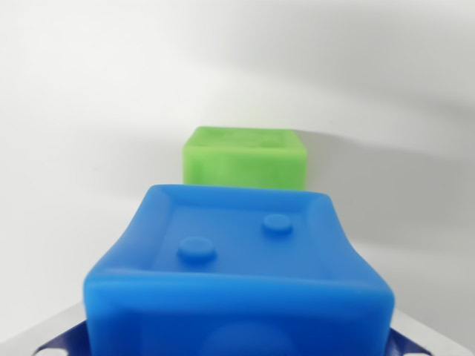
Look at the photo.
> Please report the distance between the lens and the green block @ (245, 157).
16.0 centimeters
